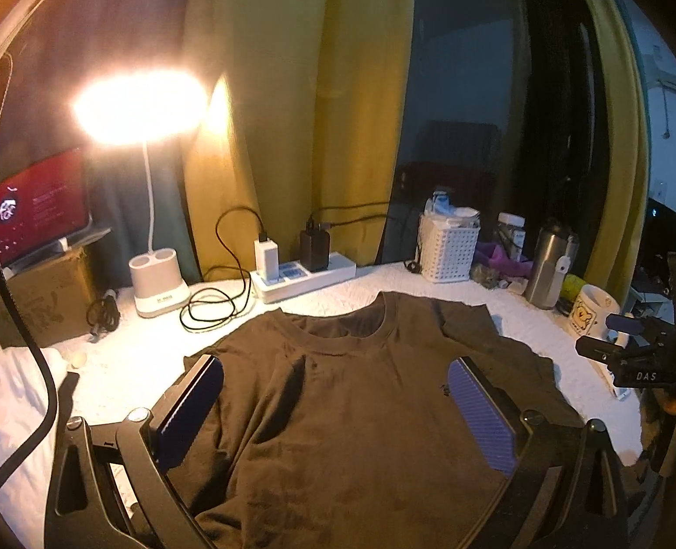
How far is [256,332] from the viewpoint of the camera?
340 mm

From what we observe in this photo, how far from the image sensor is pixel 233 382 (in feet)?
0.873

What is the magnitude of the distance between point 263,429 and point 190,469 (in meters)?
0.080

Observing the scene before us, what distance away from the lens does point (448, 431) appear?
222 millimetres

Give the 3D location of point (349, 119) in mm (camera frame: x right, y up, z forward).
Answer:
(18, 252, 382)

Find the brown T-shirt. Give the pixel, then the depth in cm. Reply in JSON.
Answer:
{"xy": [351, 412], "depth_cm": 24.7}

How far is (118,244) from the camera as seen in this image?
1.156 feet

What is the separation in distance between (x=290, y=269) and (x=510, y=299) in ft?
1.405

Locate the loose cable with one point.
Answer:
(216, 299)

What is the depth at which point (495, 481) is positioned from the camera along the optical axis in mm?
161

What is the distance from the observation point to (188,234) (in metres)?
0.411

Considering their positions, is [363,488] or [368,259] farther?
[368,259]

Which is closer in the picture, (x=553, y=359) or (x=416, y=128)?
(x=553, y=359)

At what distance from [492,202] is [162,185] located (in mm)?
752

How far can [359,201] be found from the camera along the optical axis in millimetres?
470

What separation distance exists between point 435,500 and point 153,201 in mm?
527

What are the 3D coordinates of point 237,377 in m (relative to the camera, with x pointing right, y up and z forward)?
(-0.114, -0.116, 0.273)

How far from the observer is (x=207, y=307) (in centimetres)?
39.4

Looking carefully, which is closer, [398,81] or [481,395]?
[481,395]

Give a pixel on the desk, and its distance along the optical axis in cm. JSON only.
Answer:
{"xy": [423, 286], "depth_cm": 49.2}
